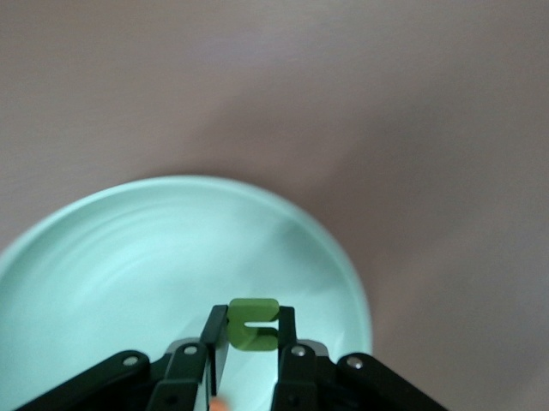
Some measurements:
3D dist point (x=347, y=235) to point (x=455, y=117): 4 inches
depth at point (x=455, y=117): 8 inches
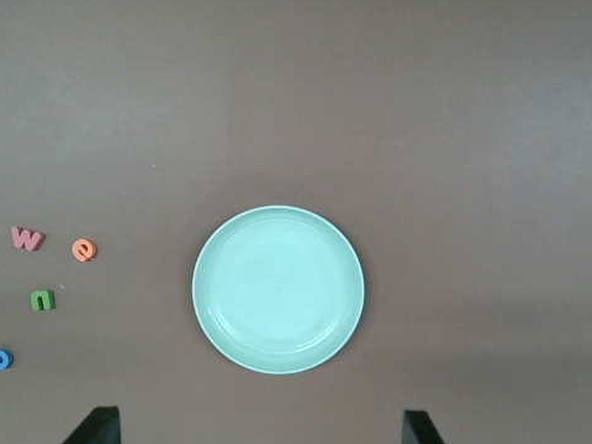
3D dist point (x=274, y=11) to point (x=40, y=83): 11 inches
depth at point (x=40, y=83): 22 inches
